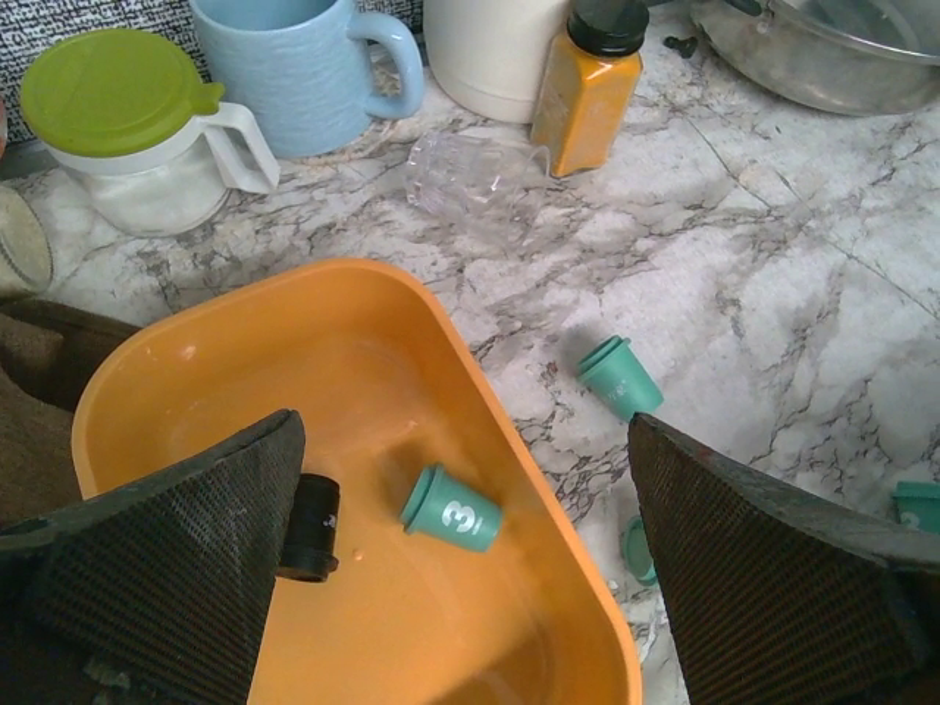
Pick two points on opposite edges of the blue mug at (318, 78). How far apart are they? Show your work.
Actual size ≈ 12.1 cm
Opposite edges: (213, 78), (422, 78)
Size in the image = 422 − 213 = 209 px
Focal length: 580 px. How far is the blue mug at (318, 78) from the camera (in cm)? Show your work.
Depth = focal length × actual size / size in the image = 580 × 12.1 / 209 = 33.6 cm
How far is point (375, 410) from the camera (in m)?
0.307
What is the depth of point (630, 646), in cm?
21.0
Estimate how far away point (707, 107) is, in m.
0.435
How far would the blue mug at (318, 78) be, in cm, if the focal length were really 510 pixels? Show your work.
Depth = focal length × actual size / size in the image = 510 × 12.1 / 209 = 29.5 cm
